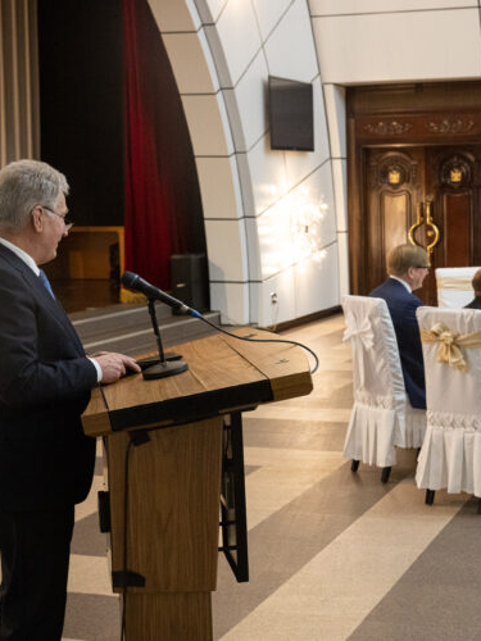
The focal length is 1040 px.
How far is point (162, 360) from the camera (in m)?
2.58
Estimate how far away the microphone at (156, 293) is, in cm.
247.5
